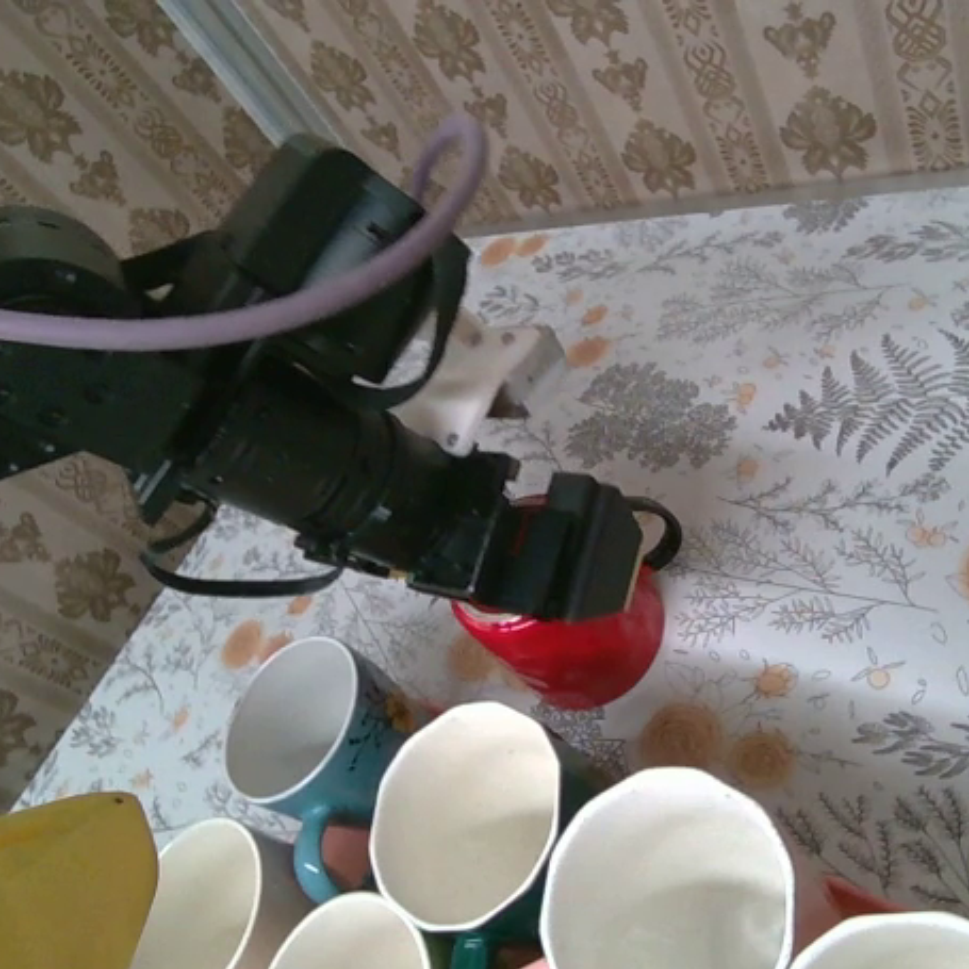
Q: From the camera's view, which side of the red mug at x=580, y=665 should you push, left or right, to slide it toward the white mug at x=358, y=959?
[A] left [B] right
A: B
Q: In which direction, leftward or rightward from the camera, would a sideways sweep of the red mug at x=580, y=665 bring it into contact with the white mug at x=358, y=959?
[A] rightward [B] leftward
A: B
